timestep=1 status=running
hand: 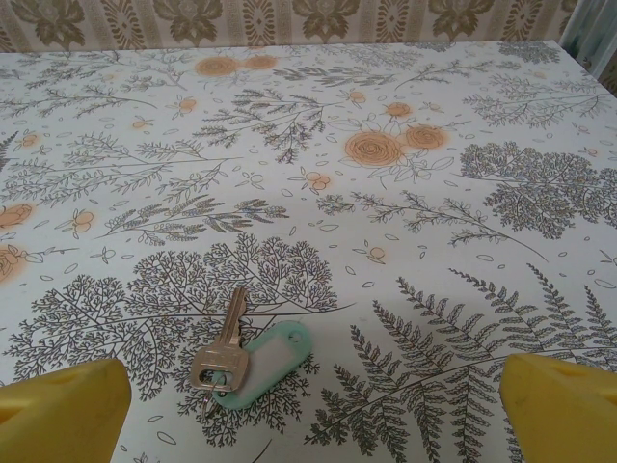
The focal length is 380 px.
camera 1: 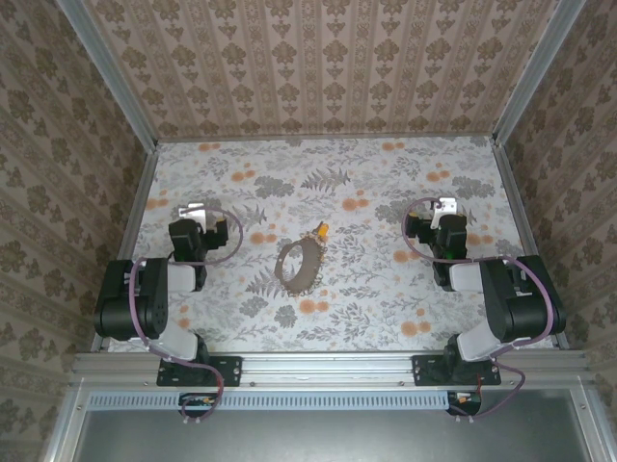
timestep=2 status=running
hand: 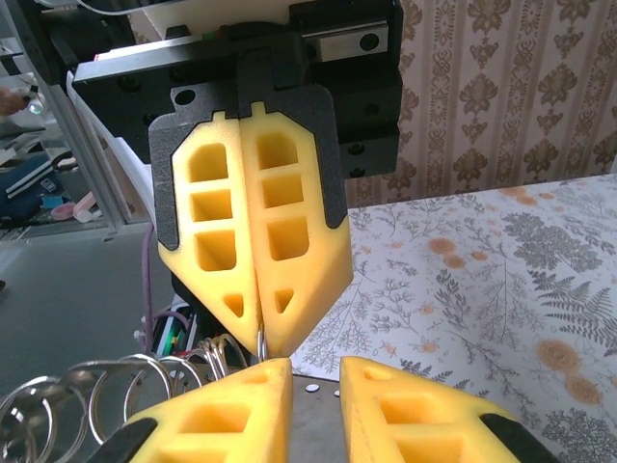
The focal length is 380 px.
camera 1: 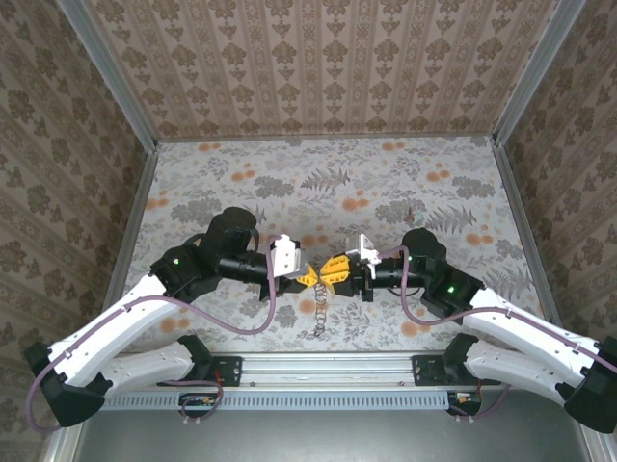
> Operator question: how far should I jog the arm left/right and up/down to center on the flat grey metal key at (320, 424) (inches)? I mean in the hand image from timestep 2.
Right by 0.4 in, then down by 9.9 in.
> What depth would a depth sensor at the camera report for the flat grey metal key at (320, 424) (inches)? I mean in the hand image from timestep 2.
Around 14.3 in.
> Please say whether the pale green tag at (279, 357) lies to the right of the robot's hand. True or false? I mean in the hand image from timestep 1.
False.
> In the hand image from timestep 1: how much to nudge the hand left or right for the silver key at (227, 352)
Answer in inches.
Left by 1.5 in.
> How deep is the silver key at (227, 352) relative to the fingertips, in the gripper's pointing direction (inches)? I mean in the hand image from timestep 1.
Around 2.5 in.
